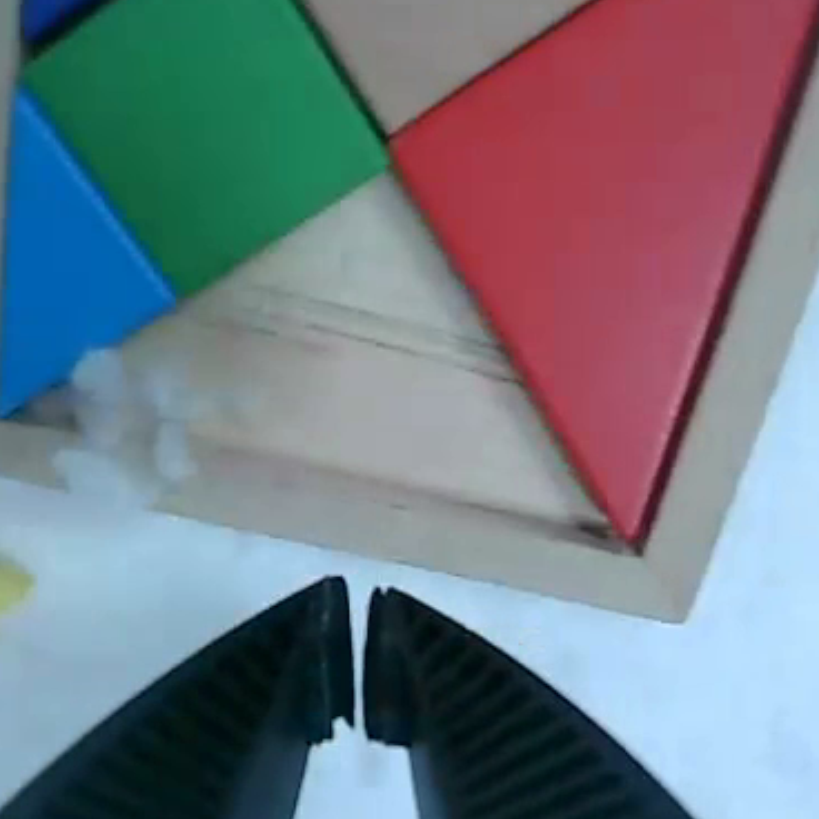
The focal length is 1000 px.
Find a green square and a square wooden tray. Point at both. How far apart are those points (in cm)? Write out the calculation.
Green square: at (205, 110), depth ~ 13.3 cm
Square wooden tray: at (392, 439), depth ~ 16.1 cm
Offset in the image plane ~ 4.9 cm
Depth offset = 16.1 - 13.3 = 2.8 cm
Distance = sqrt(offset in the image plane**2 + depth offset**2) = sqrt(4.9**2 + 2.8**2) = 5.6 cm
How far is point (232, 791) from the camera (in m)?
0.095
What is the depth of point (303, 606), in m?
0.122
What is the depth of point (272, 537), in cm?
17.1
